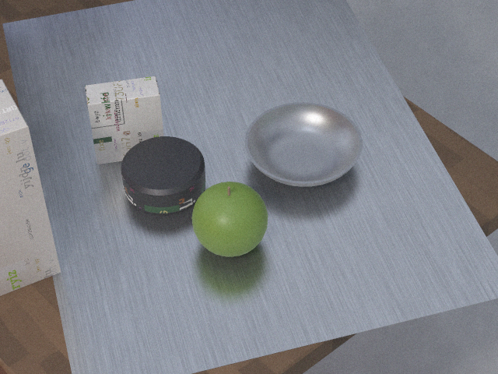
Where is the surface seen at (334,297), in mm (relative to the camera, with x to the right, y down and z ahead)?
(80, 103, 974)

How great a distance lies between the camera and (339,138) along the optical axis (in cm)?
110.8

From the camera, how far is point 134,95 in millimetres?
1046

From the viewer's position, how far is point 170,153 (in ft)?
3.476

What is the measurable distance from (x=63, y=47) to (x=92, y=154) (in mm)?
191

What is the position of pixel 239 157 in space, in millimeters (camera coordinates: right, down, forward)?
(-10, -31, 1104)

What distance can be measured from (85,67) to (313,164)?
308 millimetres

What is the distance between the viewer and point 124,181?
104.2 centimetres

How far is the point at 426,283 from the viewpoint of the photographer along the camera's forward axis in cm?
98.4

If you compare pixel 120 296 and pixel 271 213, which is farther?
pixel 271 213

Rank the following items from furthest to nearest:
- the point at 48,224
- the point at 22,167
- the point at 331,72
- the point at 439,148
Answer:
the point at 331,72, the point at 439,148, the point at 48,224, the point at 22,167

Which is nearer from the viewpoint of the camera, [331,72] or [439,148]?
[439,148]

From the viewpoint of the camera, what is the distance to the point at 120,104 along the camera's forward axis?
1.045 meters

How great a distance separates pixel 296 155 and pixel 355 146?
64mm

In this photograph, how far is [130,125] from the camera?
1.068 meters

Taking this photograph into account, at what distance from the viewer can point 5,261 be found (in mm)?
951

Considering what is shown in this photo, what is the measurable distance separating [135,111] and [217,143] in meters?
0.108
